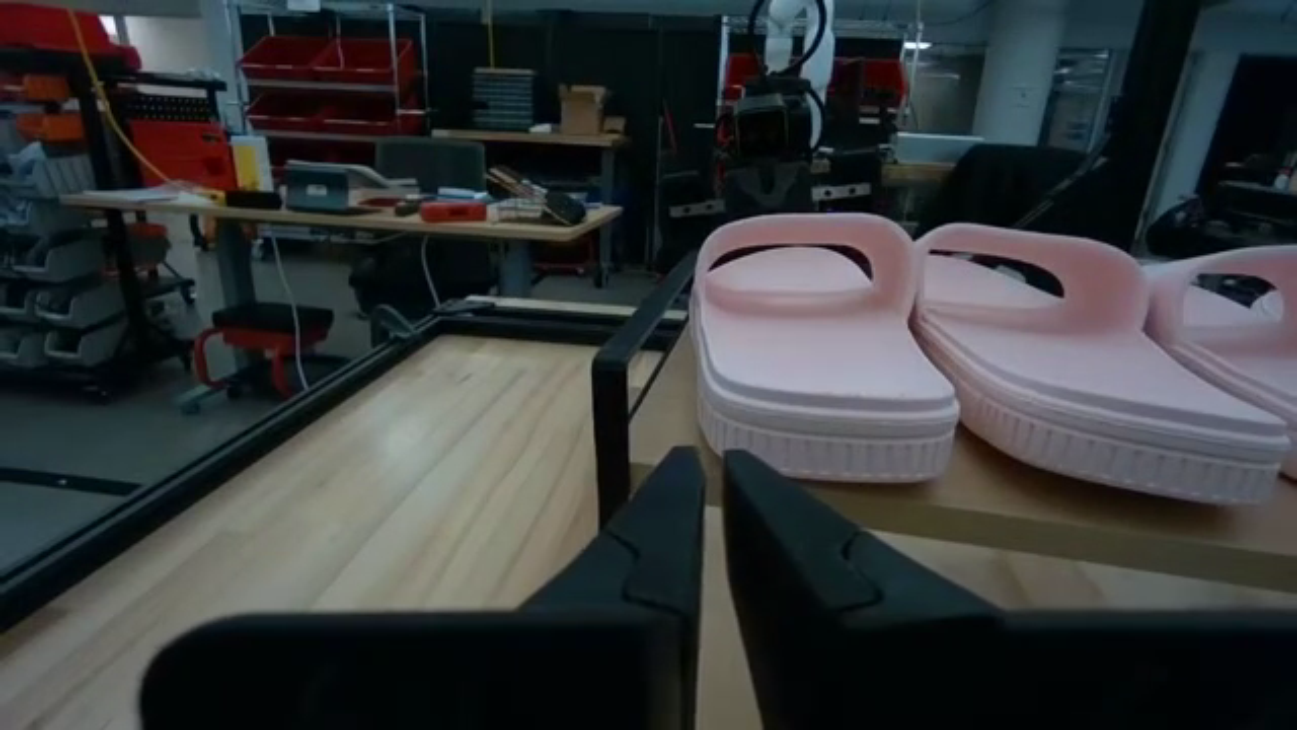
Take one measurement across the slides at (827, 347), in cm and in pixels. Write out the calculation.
Real size ≈ 7.8 cm
Edge pixels: (696, 347), (919, 347)
Size in the image = 919 - 696 = 223 px
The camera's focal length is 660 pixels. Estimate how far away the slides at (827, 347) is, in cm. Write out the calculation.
Depth = focal length × real size / size in the image = 660 × 7.8 / 223 = 23.1 cm
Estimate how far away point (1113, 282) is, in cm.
28.0
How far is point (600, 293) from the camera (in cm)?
434.0
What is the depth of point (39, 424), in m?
2.48
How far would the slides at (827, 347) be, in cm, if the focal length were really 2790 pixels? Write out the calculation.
Depth = focal length × real size / size in the image = 2790 × 7.8 / 223 = 97.6 cm
